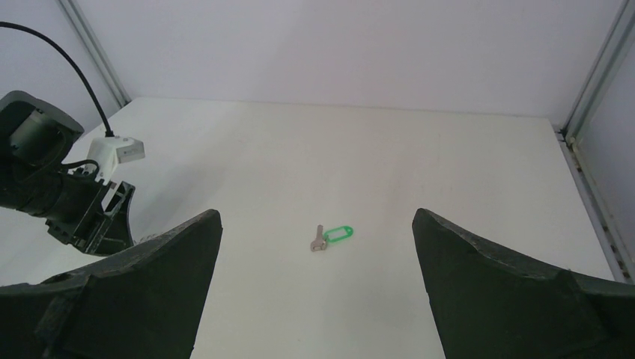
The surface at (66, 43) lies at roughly 82.6 cm from the camera.
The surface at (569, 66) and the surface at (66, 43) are 116.1 cm apart.
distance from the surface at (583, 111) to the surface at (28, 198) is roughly 89.9 cm
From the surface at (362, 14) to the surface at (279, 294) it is 54.9 cm.
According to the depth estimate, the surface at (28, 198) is 34.6 cm from the camera.
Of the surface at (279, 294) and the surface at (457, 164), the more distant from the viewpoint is the surface at (457, 164).
